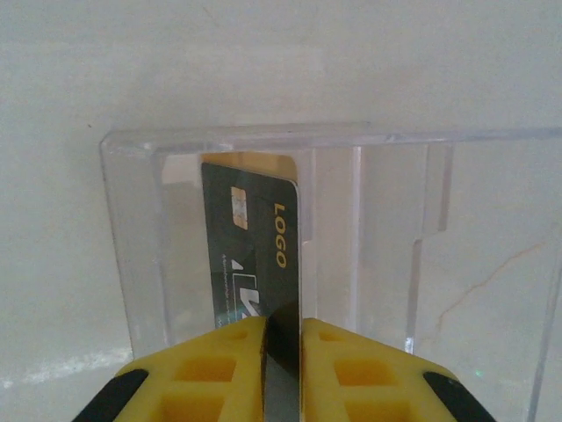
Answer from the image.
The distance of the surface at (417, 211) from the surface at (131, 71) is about 0.12 m.
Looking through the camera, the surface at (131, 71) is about 0.11 m away.
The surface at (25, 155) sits 0.10 m from the camera.
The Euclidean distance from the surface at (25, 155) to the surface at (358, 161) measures 0.11 m.
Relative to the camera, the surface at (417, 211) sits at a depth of 0.15 m.
